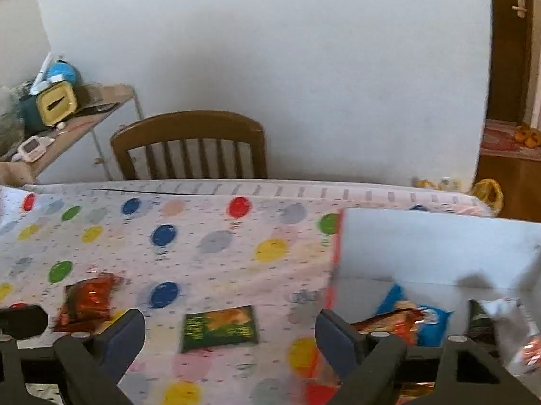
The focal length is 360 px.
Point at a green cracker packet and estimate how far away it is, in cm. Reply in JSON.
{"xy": [227, 326], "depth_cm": 39.3}
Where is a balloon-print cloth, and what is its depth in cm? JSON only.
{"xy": [190, 247], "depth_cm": 52.9}
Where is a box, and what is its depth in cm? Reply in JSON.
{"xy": [447, 259], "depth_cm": 36.0}
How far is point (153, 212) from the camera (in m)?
0.61
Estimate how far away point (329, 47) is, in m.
0.99
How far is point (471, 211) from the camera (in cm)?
47.2
